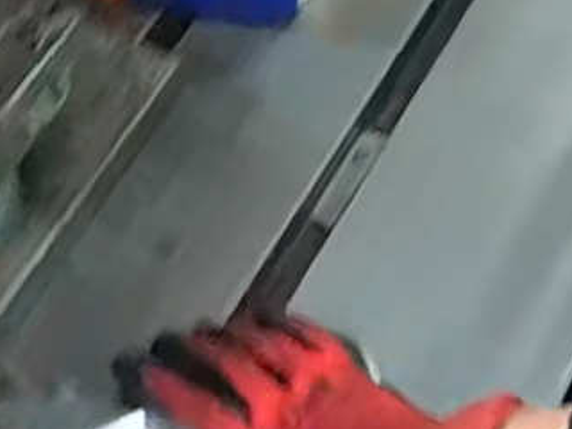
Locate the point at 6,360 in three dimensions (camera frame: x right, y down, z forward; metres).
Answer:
(-0.151, 0.079, 0.585)

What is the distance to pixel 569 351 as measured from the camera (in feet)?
2.367

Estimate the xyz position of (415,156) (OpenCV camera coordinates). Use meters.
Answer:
(0.077, -0.035, 0.663)

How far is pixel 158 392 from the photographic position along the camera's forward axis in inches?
20.67

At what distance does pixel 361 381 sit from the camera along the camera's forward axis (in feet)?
1.757

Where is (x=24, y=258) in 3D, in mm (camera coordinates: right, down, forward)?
(-141, 24, 580)

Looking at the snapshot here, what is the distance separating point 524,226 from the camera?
0.675 metres

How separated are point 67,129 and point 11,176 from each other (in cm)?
5.2

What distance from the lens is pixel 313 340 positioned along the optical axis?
553mm

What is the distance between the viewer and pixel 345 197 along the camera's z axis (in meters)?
0.681

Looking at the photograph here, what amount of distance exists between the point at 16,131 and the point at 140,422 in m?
0.159

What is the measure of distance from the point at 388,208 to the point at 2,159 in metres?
0.256

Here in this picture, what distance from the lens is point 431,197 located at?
67.9cm

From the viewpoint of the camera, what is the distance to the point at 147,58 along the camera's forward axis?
25.96 inches

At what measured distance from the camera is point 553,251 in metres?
0.683

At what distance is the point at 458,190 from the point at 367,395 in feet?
0.628

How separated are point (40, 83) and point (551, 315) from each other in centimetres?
35.9
